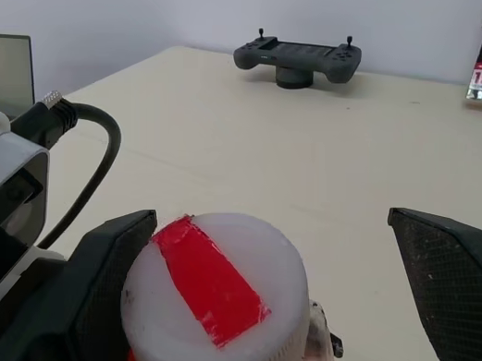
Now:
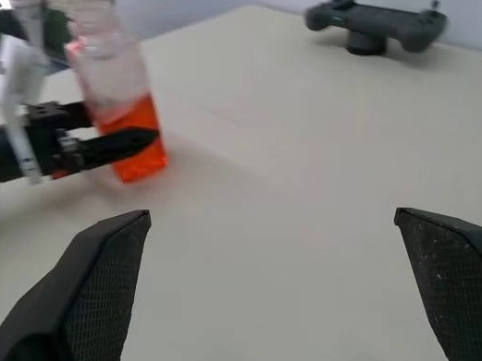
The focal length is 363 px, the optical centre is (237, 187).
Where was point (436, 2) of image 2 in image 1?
[350, 37]
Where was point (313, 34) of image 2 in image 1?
[243, 72]
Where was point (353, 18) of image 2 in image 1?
[279, 55]
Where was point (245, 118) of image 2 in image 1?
[198, 165]
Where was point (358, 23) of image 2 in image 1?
[285, 60]
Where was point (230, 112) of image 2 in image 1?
[181, 160]
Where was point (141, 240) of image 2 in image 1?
on the gripper
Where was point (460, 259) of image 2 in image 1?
on the gripper
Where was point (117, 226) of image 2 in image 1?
on the gripper
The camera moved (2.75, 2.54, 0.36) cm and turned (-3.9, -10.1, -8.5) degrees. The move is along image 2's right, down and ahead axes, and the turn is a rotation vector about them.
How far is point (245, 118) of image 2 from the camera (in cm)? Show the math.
Same point in image 1: (198, 165)
Lens distortion: small
Corrected for the turn = (198, 165) rotated by (3.9, 10.1, 8.5) degrees = (267, 139)
Disparity in x = 267 − 245 = 22 px
Pixels from centre = 267 − 237 = 30 px
Depth = (focal length × move right − pixels from centre × move ahead) ÷ disparity = (363 × 2.75 − 30 × 0.36) ÷ 22 = (998.25 − 10.8) ÷ 22 = 987.45 ÷ 22 = 44.9 cm
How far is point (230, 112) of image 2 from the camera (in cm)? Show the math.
Same point in image 1: (181, 160)
Lens distortion: small
Corrected for the turn = (181, 160) rotated by (3.9, 10.1, 8.5) degrees = (251, 132)
Disparity in x = 251 − 230 = 21 px
Pixels from centre = 251 − 237 = 14 px
Depth = (focal length × move right − pixels from centre × move ahead) ÷ disparity = (363 × 2.75 − 14 × 0.36) ÷ 21 = (998.25 − 5.04) ÷ 21 = 993.21 ÷ 21 = 47.3 cm
